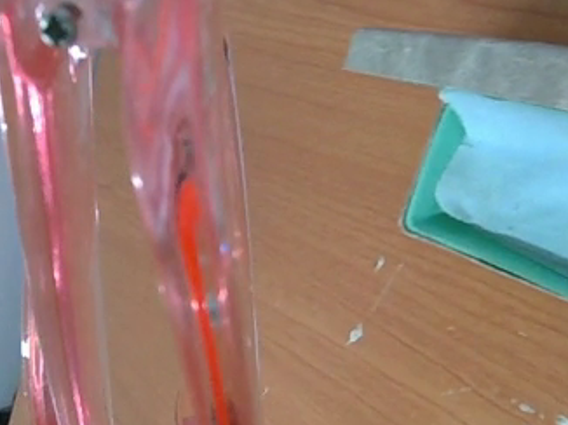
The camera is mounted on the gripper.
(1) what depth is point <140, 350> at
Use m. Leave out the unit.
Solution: 0.513
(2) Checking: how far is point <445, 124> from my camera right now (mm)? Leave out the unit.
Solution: 308
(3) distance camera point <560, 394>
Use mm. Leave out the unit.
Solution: 264
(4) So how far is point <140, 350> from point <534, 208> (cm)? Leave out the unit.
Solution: 33.1
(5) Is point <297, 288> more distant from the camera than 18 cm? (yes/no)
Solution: yes
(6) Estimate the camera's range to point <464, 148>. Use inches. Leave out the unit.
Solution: 12.1
